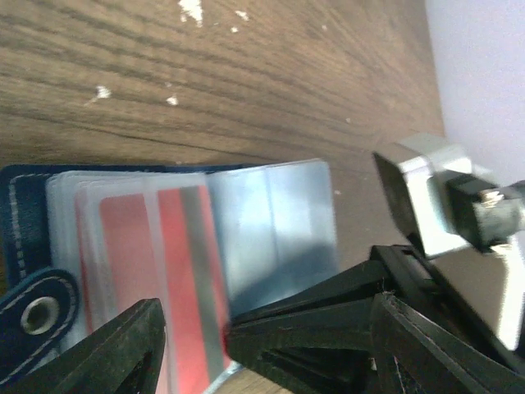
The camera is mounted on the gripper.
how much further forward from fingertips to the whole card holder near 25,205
1.9 cm
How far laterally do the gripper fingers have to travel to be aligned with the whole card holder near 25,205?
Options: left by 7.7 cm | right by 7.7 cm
left by 7.7 cm
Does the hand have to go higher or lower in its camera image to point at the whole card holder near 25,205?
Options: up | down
up
